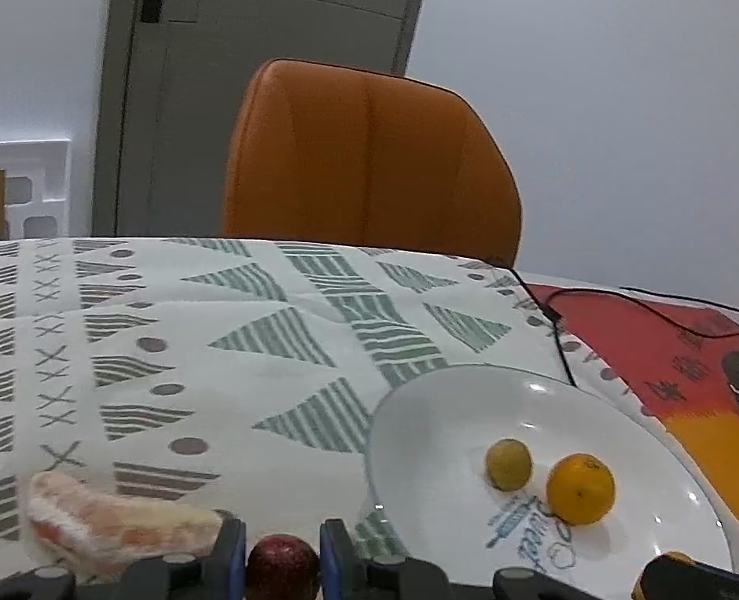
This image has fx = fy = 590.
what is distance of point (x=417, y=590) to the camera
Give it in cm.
8.8 centimetres
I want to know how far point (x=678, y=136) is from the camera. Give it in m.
0.931 metres
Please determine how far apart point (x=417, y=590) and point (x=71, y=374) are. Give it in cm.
26.7 centimetres
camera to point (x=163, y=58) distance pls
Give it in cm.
144.6 centimetres
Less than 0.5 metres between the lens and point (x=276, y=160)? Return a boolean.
false
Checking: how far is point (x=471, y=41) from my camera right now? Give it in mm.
1463 millimetres
